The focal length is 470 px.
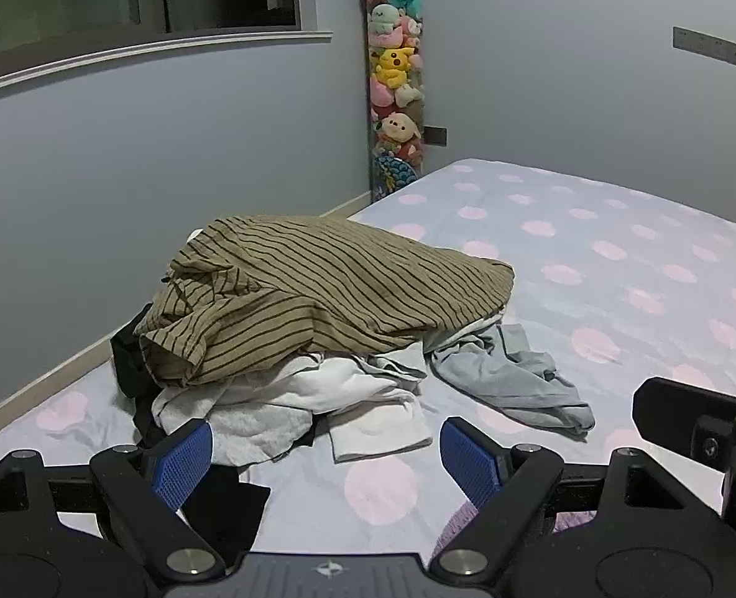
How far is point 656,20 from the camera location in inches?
53.32

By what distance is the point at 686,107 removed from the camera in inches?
56.50

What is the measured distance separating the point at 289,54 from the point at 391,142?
2.804 feet

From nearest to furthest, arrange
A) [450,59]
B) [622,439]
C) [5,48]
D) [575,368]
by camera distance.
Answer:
[622,439], [575,368], [5,48], [450,59]

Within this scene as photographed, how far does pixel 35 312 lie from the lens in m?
1.132

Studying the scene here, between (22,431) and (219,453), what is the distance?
196 mm

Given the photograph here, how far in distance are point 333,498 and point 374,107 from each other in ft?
8.273

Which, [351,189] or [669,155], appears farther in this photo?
[351,189]

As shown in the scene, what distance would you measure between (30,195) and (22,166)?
0.093 meters

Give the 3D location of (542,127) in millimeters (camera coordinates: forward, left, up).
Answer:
(1968, -844, 820)

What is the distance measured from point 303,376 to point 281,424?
3.5cm

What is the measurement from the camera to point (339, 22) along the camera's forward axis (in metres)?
2.101

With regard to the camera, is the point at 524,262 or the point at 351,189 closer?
the point at 524,262

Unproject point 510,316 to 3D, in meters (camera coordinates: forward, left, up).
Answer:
(0.436, -0.141, -0.016)

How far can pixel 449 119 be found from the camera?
2.325 metres

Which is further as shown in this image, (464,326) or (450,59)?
(450,59)

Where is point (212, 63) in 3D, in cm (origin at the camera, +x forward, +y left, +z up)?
(149.4, 57.6, 89.6)

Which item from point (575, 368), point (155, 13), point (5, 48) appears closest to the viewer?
point (575, 368)

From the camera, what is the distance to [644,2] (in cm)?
134.9

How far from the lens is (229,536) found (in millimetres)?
220

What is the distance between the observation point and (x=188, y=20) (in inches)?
59.41

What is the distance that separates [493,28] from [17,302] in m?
2.302

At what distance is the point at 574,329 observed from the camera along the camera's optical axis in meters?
0.414
